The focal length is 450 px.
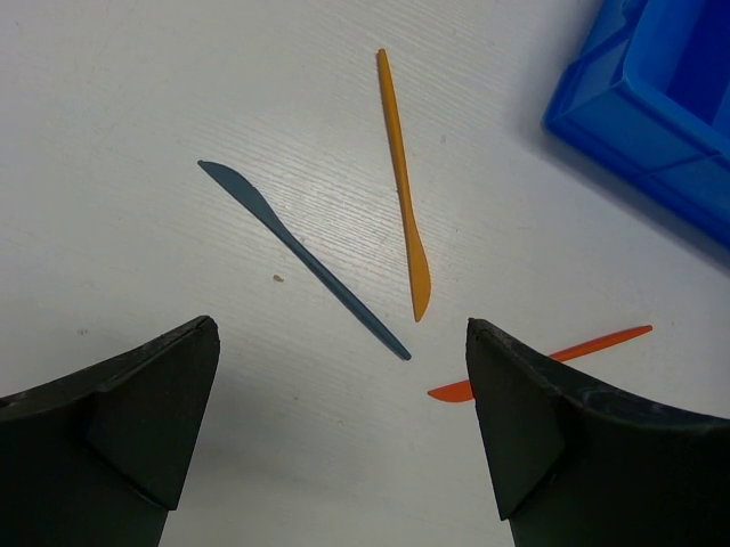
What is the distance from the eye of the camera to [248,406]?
0.287 m

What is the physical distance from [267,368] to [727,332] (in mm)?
378

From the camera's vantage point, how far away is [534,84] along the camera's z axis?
33.7 cm

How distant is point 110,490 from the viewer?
0.283 ft

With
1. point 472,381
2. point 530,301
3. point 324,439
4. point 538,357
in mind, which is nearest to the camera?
point 538,357

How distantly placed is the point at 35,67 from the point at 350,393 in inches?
11.01

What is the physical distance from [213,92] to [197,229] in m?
0.089

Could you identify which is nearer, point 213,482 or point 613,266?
point 213,482

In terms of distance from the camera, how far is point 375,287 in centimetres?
30.7

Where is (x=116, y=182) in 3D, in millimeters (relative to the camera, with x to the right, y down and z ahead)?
(-147, -59, 273)

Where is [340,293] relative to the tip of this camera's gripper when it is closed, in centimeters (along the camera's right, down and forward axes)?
(-0.5, -0.6, 15.0)

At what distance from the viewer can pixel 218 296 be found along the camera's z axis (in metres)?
0.285

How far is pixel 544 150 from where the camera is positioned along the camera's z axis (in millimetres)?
338

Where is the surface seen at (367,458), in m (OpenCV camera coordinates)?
(0.008, 0.123, 0.303)

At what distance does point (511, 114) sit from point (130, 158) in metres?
0.266

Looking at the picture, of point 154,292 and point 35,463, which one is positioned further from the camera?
point 154,292

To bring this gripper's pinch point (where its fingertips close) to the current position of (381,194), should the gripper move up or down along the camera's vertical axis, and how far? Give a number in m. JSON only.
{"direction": "up", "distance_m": 0.074}

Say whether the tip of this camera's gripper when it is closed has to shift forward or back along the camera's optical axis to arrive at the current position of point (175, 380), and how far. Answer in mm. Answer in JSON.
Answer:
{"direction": "back", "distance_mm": 35}

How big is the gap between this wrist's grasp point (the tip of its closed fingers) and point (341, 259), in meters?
0.156

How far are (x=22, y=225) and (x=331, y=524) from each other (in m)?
0.269

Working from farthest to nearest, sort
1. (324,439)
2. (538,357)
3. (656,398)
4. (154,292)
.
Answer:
(656,398) > (324,439) > (154,292) > (538,357)

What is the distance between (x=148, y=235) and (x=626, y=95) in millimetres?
306

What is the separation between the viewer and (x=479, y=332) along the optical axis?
0.434 feet

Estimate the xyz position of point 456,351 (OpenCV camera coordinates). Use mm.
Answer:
(71, 52, 319)

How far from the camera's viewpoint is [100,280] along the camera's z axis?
0.270 m

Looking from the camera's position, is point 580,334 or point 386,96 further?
point 580,334

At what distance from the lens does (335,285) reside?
29.8 cm
